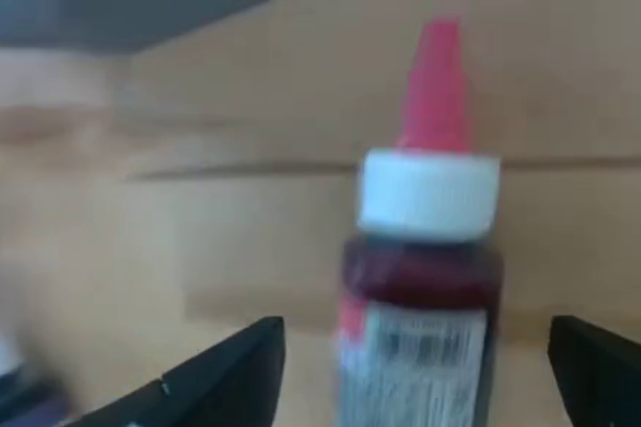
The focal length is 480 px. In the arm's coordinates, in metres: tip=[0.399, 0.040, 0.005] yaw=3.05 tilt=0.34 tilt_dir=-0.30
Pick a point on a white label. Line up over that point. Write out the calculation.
White label: at (410, 359)
Where the gripper would land: (430, 343)
Gap right in the picture ≈ 0.001 m
Gap up in the picture ≈ 0.005 m (measured in the arm's xy plane; from this camera angle, the point appears below the landing spot)
Picture right, in the arm's axes = (cos(yaw), sin(yaw)) = (cos(3.05), sin(3.05)) = (-0.996, 0.091)
Picture up, in the arm's axes = (-sin(yaw), cos(yaw)) = (-0.091, -0.996)
Move = gap right × picture right + gap up × picture up = 0.001 × (-0.996, 0.091) + 0.005 × (-0.091, -0.996) = (-0.001, -0.005) m
Target = tip + move = (0.399, 0.040) + (-0.001, -0.005) = (0.398, 0.035) m
Distance to move = √((-0.001)² + (-0.005)²) = 0.005 m
Already lined up (within 0.02 m)? 0.005 < 0.02, so yes
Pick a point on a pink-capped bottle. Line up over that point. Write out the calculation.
Pink-capped bottle: at (423, 269)
Where the gripper would land: (430, 343)
Gap right in the picture ≈ 0.002 m
Gap up in the picture ≈ 0.022 m
Picture right, in the arm's axes = (cos(yaw), sin(yaw)) = (cos(3.05), sin(3.05)) = (-0.996, 0.091)
Picture up, in the arm's axes = (-sin(yaw), cos(yaw)) = (-0.091, -0.996)
Move = gap right × picture right + gap up × picture up = 0.002 × (-0.996, 0.091) + 0.022 × (-0.091, -0.996) = (-0.004, -0.022) m
Target = tip + move = (0.399, 0.040) + (-0.004, -0.022) = (0.395, 0.018) m
Distance to move = √((-0.004)² + (-0.022)²) = 0.022 m
Already lined up (within 0.02 m)? 0.022 ≥ 0.02, so no
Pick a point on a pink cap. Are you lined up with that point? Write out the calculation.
Pink cap: at (436, 79)
Where the gripper would land: (430, 343)
Gap right in the picture ≈ -0.003 m
Gap up in the picture ≈ 0.057 m
Picture right, in the arm's axes = (cos(yaw), sin(yaw)) = (cos(3.05), sin(3.05)) = (-0.996, 0.091)
Picture up, in the arm's axes = (-sin(yaw), cos(yaw)) = (-0.091, -0.996)
Move = gap right × picture right + gap up × picture up = -0.003 × (-0.996, 0.091) + 0.057 × (-0.091, -0.996) = (-0.002, -0.057) m
Target = tip + move = (0.399, 0.040) + (-0.002, -0.057) = (0.397, -0.017) m
Distance to move = √((-0.002)² + (-0.057)²) = 0.057 m
Lined up (within 0.02 m)? 0.057 ≥ 0.02, so no
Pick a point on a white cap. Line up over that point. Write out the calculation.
White cap: at (430, 190)
Where the gripper would land: (430, 343)
Gap right in the picture ≈ 0.003 m
Gap up in the picture ≈ 0.036 m
Picture right, in the arm's axes = (cos(yaw), sin(yaw)) = (cos(3.05), sin(3.05)) = (-0.996, 0.091)
Picture up, in the arm's axes = (-sin(yaw), cos(yaw)) = (-0.091, -0.996)
Move = gap right × picture right + gap up × picture up = 0.003 × (-0.996, 0.091) + 0.036 × (-0.091, -0.996) = (-0.006, -0.036) m
Target = tip + move = (0.399, 0.040) + (-0.006, -0.036) = (0.393, 0.004) m
Distance to move = √((-0.006)² + (-0.036)²) = 0.036 m
Already lined up (within 0.02 m)? 0.036 ≥ 0.02, so no
